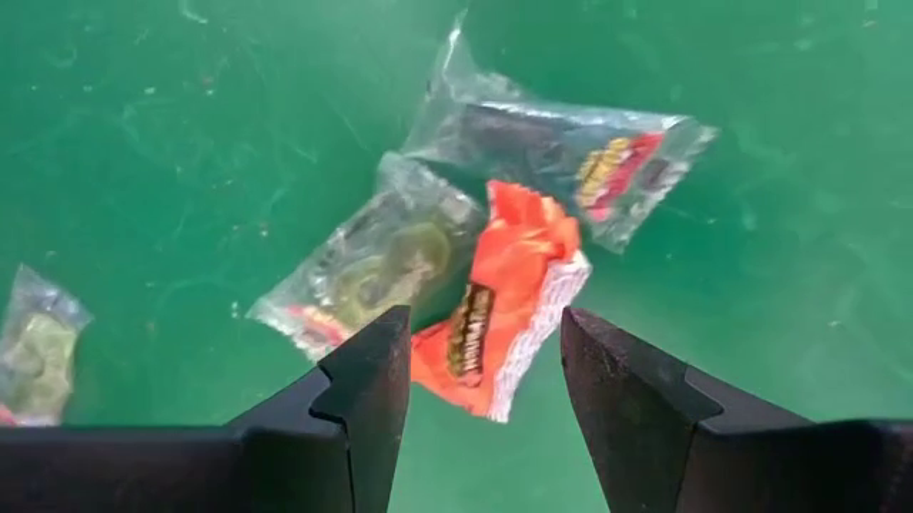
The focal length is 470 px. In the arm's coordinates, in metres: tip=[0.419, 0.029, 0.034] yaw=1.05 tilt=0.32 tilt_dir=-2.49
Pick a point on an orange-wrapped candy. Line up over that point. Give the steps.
Orange-wrapped candy: pixel (474, 351)
Where the gripper would land: (508, 318)
Offset right in the image ≈ -0.009 m
Offset up in the image ≈ -0.011 m
Image right, in the arm's axes = (cos(yaw), sin(yaw)) = (cos(1.05), sin(1.05)) = (0.498, 0.867)
Image up, in the arm's axes = (-sin(yaw), cos(yaw)) = (-0.867, 0.498)
Move = offset right × image right + offset up × image up = -0.009 × (0.498, 0.867) + (-0.011) × (-0.867, 0.498) = (0.005, -0.013) m
Goal = tip + move = (0.419, 0.029) + (0.005, -0.013) = (0.424, 0.016) m
Length of the move = √(0.005² + (-0.013)²) = 0.014 m
Lined up to begin with (within 0.02 m)? 0.014 < 0.02, so yes
